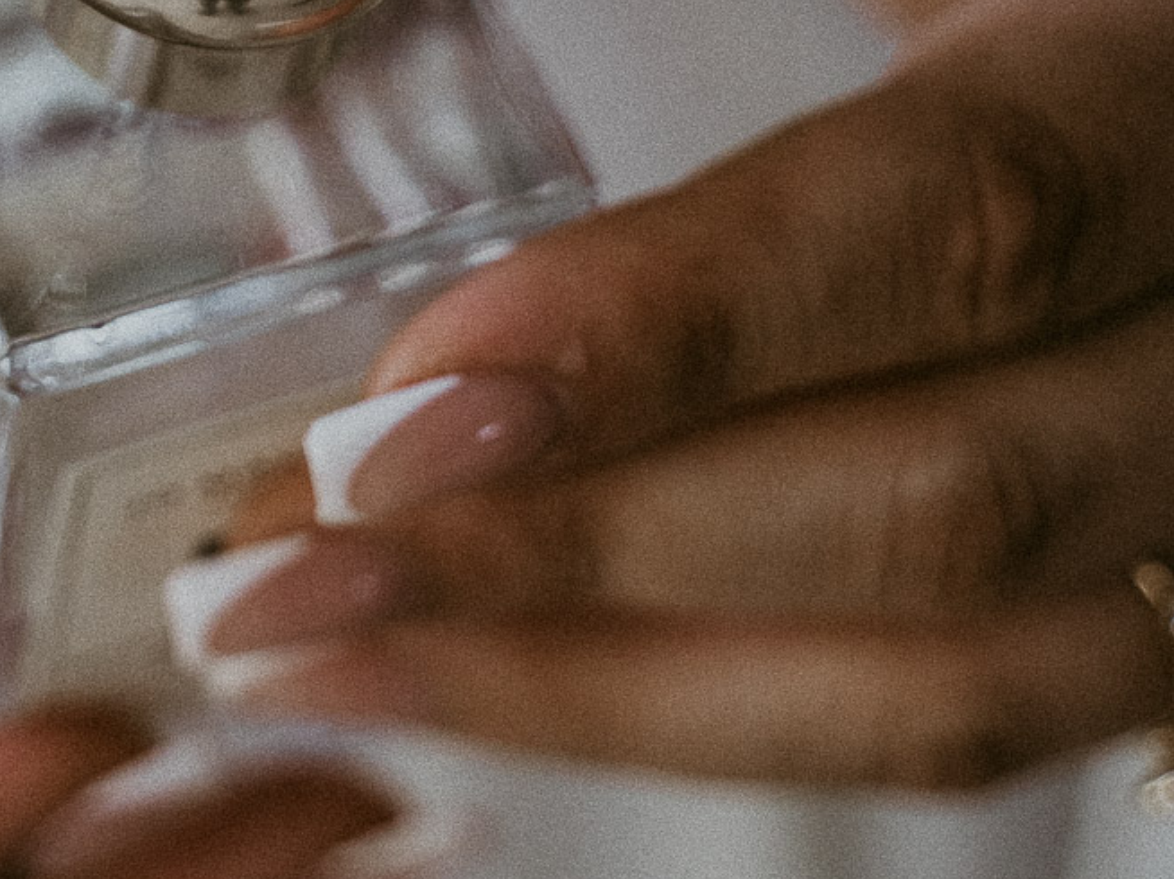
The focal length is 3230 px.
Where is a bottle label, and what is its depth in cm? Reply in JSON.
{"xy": [144, 542], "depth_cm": 24.0}
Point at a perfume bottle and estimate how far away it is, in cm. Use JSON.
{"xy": [108, 151], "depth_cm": 22.4}
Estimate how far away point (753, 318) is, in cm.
22.1
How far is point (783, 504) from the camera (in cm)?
24.6
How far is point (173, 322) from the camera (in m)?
0.215
